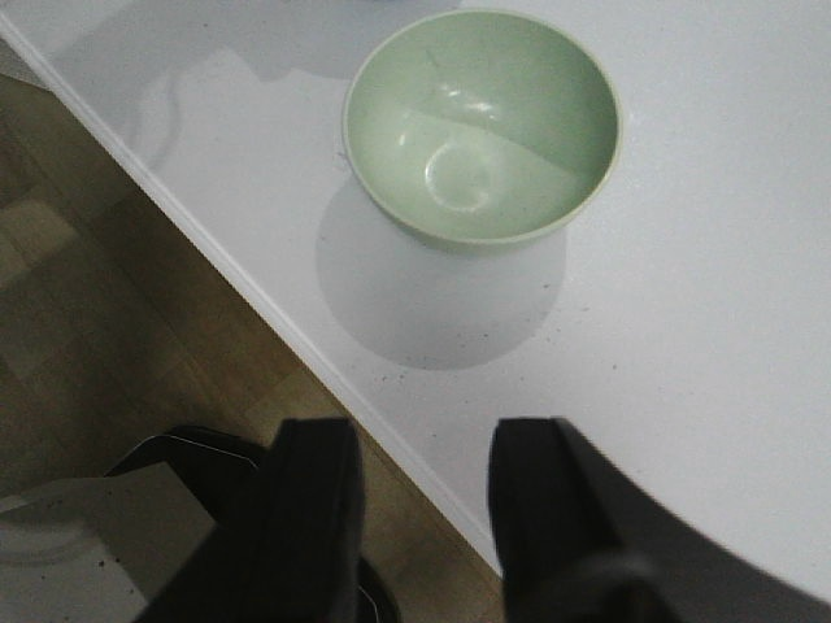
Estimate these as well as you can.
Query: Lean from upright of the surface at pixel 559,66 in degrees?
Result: 23°
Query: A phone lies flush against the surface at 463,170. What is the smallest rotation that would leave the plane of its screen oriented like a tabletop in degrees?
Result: 3°
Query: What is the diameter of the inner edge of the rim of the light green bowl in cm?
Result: 12cm
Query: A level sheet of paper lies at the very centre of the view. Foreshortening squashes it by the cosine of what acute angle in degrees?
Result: 20°
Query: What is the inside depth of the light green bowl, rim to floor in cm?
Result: 6cm
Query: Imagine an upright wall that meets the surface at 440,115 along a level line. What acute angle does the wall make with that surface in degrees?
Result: 64°
